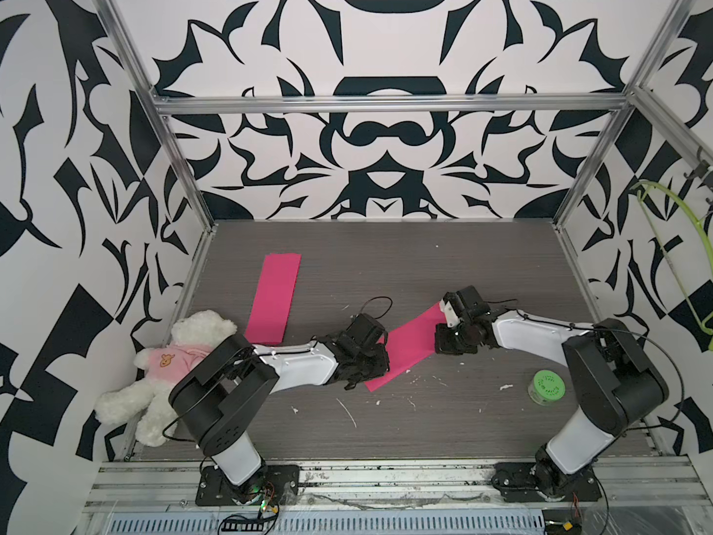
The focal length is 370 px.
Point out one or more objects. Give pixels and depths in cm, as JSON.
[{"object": "green hoop hanger", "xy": [638, 187], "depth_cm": 90.9}, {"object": "green lidded jar", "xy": [542, 389], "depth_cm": 83.6}]
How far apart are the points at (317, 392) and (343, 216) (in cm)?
58.7
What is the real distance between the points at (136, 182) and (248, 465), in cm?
71.0
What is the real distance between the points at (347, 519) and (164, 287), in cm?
74.6
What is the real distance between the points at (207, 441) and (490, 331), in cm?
49.0
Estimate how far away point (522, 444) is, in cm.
81.2
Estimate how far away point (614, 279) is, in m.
1.013
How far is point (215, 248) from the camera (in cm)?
119.4
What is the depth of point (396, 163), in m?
1.106
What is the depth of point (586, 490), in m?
0.747
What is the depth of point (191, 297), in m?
1.069
